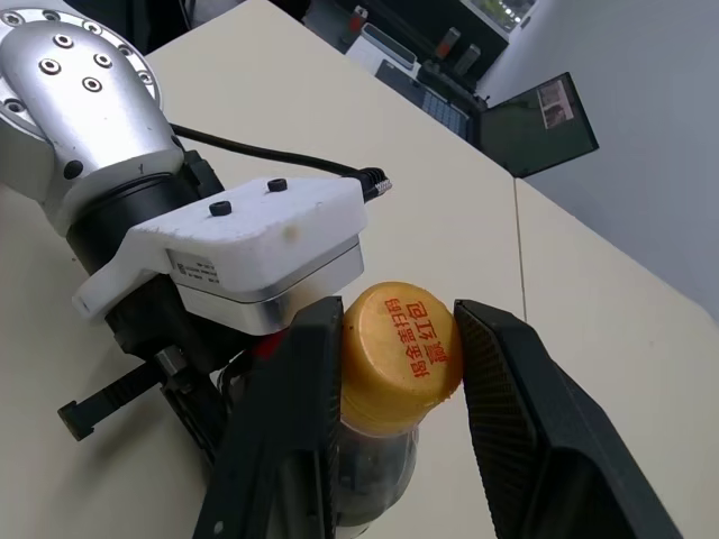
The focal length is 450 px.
**Question:** Looking at this photo, what's the depth of pixel (x=428, y=345), in cm? Answer in a sentence.
**Answer:** The z-distance from the camera to pixel (x=428, y=345) is 8.9 centimeters.

**Question:** Please tell me whether pixel (x=343, y=399) or pixel (x=371, y=496) is farther from the camera. Answer in a sentence.
**Answer:** From the camera's viewpoint, the farther of pixel (x=343, y=399) and pixel (x=371, y=496) is pixel (x=371, y=496).

**Question:** How much distance separates the camera from pixel (x=161, y=136), in cm? Answer in a sentence.
**Answer:** Relative to the camera, pixel (x=161, y=136) sits at a depth of 16.0 centimeters.

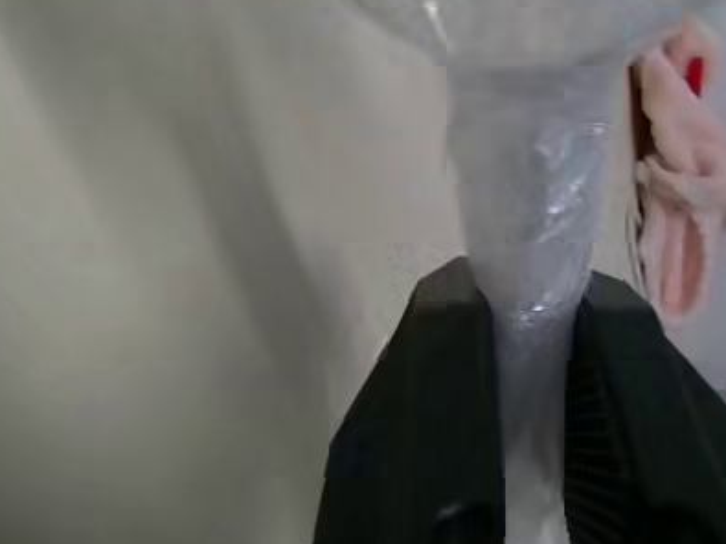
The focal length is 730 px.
**Question:** Looking at this photo, what's the depth of pixel (x=699, y=421), in cm? Answer in a sentence.
**Answer:** The z-distance from the camera to pixel (x=699, y=421) is 6.2 centimeters.

**Question:** How much distance separates the camera from pixel (x=618, y=513), in cm? Answer in a sentence.
**Answer:** Relative to the camera, pixel (x=618, y=513) sits at a depth of 6.2 centimeters.

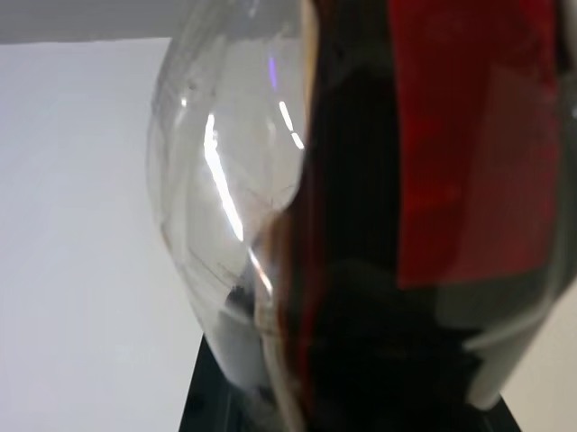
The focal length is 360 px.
**Question:** Looking at this photo, what's the depth of pixel (x=229, y=380), in cm? Answer in a sentence.
**Answer:** The z-distance from the camera to pixel (x=229, y=380) is 7.8 centimeters.

**Question:** How much distance separates the camera from pixel (x=429, y=364), in cm? Answer in a sentence.
**Answer:** Relative to the camera, pixel (x=429, y=364) sits at a depth of 9.4 centimeters.

